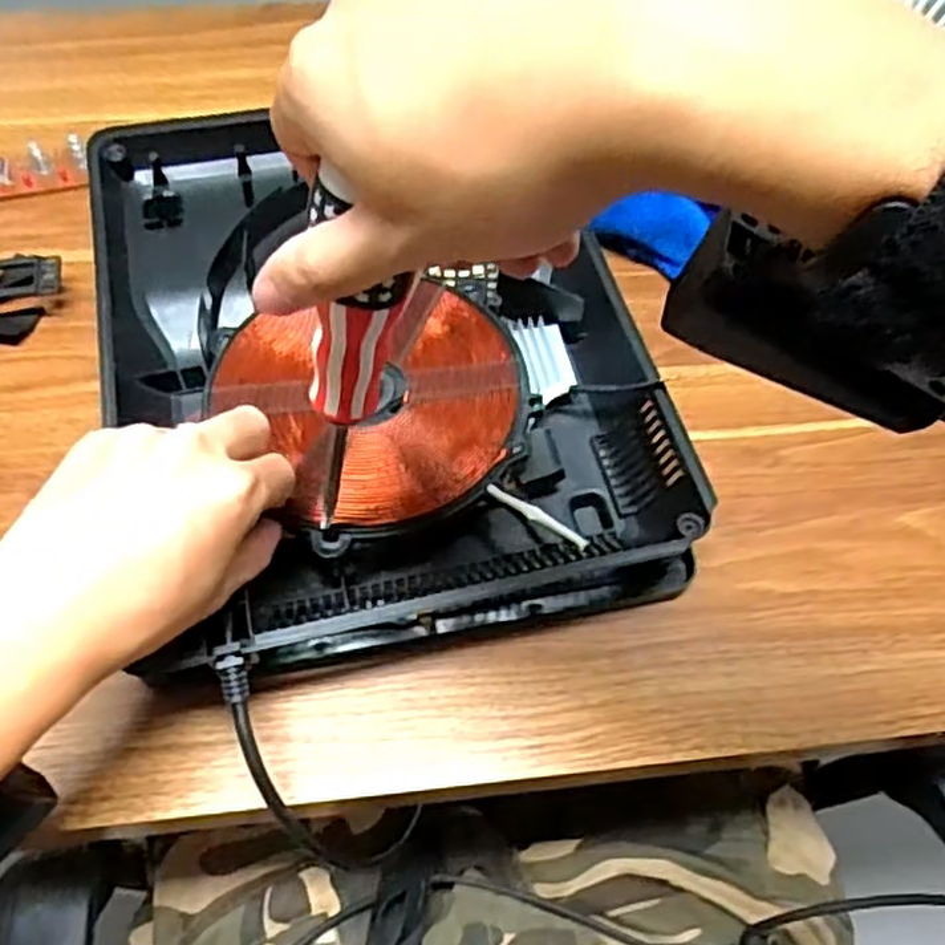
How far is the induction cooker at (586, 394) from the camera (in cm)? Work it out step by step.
Edges: (104, 422), (682, 422)
Physical span ≈ 32.2 cm
Span in the image = 682 - 104 = 578 px
Focal length ≈ 870 px
Distance from the camera = focal length * physical span / span in the image = 870 * 32.2 / 578 = 48.5 cm
